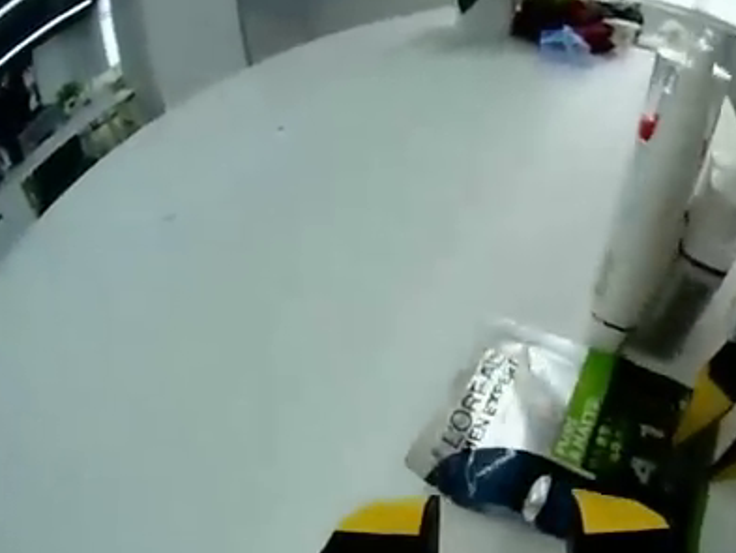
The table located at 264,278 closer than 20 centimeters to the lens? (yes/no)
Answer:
No.
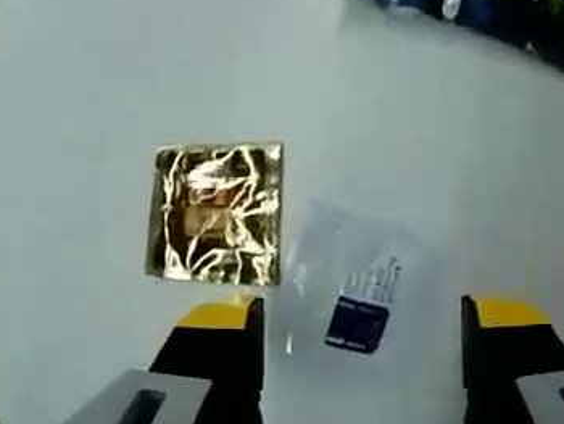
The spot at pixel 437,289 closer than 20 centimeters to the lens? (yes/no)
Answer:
Yes.
